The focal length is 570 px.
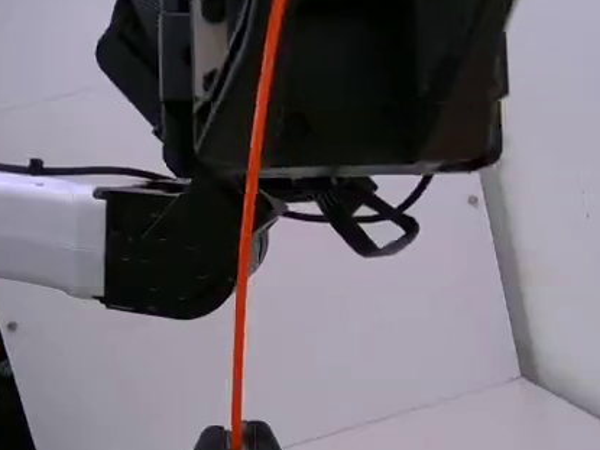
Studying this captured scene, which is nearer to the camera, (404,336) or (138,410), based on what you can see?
(138,410)

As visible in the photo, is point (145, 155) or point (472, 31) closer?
point (472, 31)

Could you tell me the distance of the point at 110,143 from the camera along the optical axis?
80.6 cm

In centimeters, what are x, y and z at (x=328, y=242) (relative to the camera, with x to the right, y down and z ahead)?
(4.2, 2.7, 87.7)

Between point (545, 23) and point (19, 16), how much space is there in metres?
0.704

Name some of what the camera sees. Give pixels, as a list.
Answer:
- tie [259,139]

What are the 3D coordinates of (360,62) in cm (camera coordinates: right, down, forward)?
(1.6, -4.4, 16.0)

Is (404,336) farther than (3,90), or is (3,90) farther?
(404,336)

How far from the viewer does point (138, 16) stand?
24.4 centimetres

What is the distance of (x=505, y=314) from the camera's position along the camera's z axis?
94.5 cm

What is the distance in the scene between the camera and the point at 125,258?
0.252m

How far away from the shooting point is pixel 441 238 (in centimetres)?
91.5

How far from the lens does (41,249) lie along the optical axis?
262 mm

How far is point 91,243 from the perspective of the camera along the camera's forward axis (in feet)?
0.835

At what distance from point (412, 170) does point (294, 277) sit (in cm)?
70.9

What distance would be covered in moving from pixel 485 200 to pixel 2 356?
4.512 ft

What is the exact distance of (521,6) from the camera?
0.790 meters

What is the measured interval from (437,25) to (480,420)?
807 millimetres
